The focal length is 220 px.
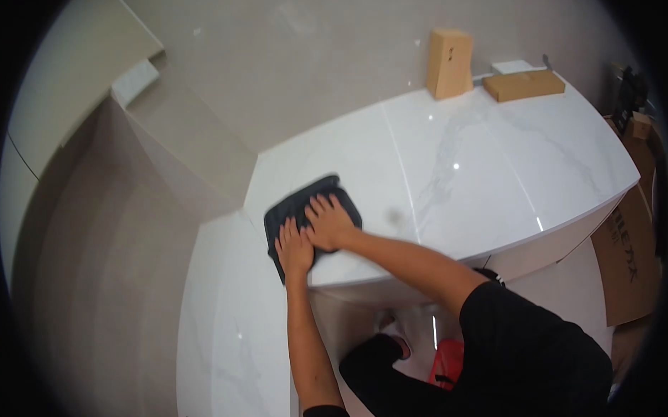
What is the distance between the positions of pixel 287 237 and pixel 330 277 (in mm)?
163

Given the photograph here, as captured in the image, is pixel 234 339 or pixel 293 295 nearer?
pixel 293 295

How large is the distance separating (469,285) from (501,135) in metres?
0.423

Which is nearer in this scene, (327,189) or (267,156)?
(327,189)

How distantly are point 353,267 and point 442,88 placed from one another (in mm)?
579

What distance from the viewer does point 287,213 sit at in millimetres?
614

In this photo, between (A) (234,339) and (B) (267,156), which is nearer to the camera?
(A) (234,339)

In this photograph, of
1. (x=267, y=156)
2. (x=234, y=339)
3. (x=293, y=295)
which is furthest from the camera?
(x=267, y=156)

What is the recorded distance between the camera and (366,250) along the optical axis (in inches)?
15.46

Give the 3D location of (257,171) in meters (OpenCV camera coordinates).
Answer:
(-0.302, -0.147, 0.829)

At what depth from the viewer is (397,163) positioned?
0.536 metres

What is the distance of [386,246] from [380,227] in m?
0.101

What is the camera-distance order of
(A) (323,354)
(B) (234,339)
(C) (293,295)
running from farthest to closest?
(B) (234,339) → (C) (293,295) → (A) (323,354)

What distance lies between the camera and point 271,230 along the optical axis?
61.1cm

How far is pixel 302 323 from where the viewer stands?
1.235 feet

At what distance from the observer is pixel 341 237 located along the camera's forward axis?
1.452 ft

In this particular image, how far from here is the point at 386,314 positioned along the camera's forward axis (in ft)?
3.354

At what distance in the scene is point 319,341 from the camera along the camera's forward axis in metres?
0.362

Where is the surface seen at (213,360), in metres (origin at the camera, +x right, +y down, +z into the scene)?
(-0.360, 0.456, 0.461)

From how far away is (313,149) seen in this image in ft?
2.418

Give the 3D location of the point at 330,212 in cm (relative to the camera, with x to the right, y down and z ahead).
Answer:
(-1.0, 0.9, 52.9)

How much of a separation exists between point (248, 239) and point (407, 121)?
602mm

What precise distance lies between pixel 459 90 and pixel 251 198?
80.2cm
